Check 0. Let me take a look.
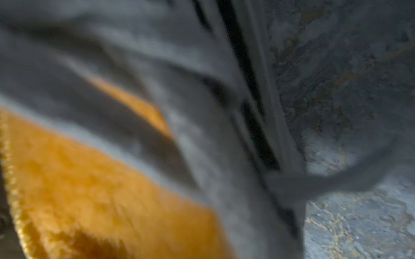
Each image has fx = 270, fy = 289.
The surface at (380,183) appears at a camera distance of 0.158 meters.
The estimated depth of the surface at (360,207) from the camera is 0.161 meters.
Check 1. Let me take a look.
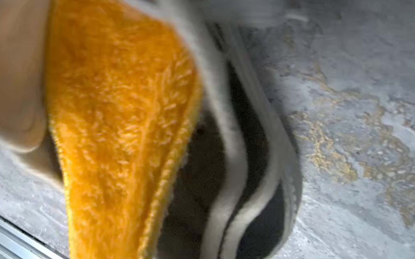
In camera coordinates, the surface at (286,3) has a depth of 0.152 meters.
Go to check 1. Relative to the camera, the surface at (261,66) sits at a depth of 0.163 meters.
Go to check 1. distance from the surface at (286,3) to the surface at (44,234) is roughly 0.280 meters
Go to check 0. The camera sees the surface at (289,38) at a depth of 0.158 meters.
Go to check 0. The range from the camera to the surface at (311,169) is 0.164 meters.
